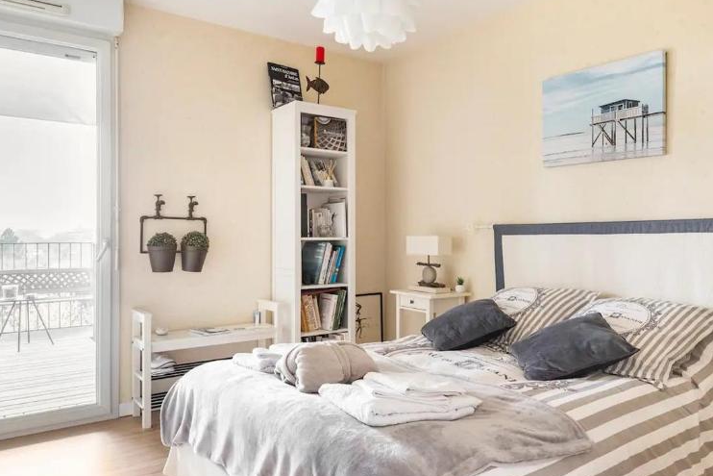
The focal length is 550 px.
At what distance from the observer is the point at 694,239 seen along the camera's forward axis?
259 centimetres

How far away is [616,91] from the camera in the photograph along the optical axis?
296 cm

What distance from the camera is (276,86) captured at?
4.17 meters

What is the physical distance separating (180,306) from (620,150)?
9.77 ft

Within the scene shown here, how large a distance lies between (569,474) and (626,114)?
6.76 feet

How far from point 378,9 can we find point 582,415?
1570mm

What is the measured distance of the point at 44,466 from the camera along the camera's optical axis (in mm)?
2884

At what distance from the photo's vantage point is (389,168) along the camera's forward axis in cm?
477

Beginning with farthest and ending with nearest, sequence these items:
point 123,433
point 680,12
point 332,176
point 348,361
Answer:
point 332,176
point 123,433
point 680,12
point 348,361

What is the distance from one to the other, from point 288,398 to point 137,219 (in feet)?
7.39

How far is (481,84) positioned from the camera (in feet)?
12.6

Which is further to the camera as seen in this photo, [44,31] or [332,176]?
[332,176]

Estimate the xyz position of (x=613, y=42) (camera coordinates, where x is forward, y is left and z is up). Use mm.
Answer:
(3003, -1448, 1097)

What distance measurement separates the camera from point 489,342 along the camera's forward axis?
2925 millimetres

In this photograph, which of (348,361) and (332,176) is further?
(332,176)

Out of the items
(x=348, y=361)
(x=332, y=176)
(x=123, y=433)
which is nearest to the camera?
(x=348, y=361)

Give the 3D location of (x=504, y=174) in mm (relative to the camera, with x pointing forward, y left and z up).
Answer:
(3668, -1012, 430)

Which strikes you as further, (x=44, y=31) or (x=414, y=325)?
(x=414, y=325)

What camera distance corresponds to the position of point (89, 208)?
359cm

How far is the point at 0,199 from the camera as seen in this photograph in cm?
332

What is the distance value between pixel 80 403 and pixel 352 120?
2629 mm

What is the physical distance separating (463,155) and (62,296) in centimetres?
282

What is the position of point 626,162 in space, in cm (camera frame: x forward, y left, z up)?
(295, -150, 42)
